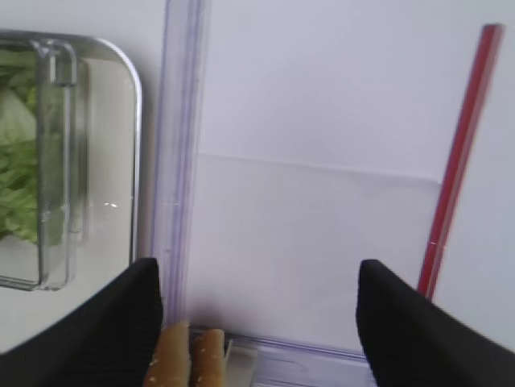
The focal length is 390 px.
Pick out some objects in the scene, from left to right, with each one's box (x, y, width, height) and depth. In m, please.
green lettuce: [0, 49, 38, 194]; 0.212 m
clear plastic container: [0, 32, 86, 257]; 0.199 m
clear plastic container: [152, 0, 325, 387]; 0.240 m
red stick: [418, 24, 86, 275]; 0.219 m

